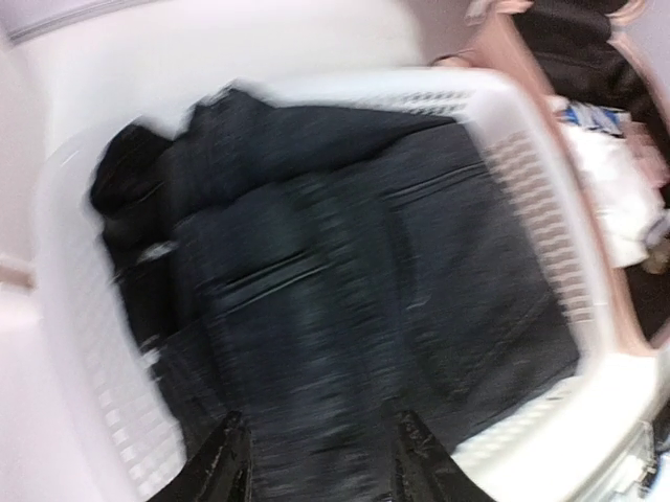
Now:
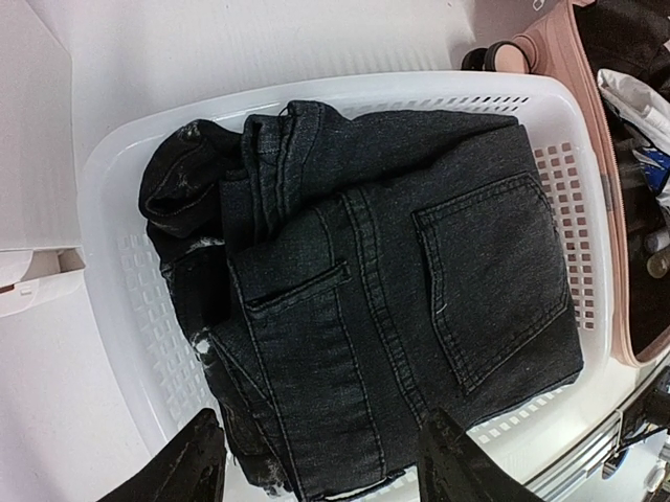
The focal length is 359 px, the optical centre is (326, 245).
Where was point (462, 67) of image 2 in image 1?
hidden
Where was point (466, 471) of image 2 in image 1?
on the gripper
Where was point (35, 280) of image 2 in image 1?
out of view
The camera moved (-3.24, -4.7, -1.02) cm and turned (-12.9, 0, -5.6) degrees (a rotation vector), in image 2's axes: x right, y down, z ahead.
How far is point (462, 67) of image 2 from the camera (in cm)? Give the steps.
Match in image 1: hidden, so can't triangulate
Depth ~ 30.6 cm
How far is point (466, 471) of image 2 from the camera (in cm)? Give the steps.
Match in image 1: it moves with the camera, so can't triangulate
Depth ~ 6.2 cm
